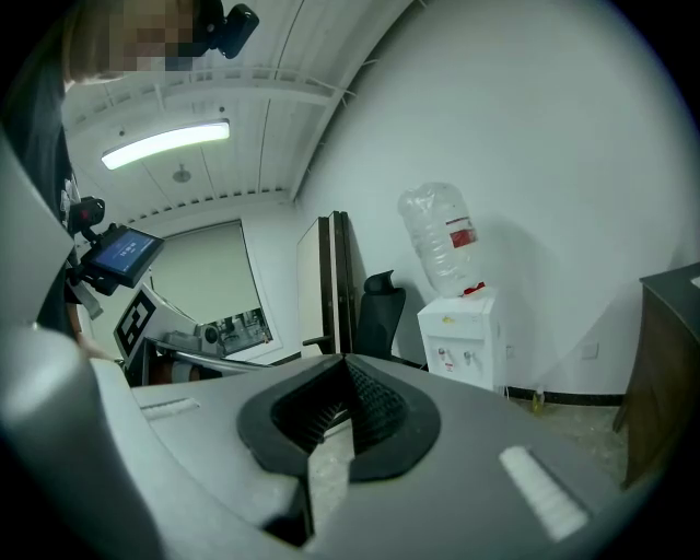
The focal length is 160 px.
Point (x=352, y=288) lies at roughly 1.55 meters from the camera.
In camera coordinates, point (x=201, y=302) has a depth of 1.98 meters.
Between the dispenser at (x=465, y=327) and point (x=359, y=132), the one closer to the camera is the dispenser at (x=465, y=327).
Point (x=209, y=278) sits 2.07 meters from the camera.
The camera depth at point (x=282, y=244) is 2.51 meters.
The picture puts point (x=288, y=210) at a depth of 2.61 meters.
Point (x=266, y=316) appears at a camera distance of 2.28 meters.
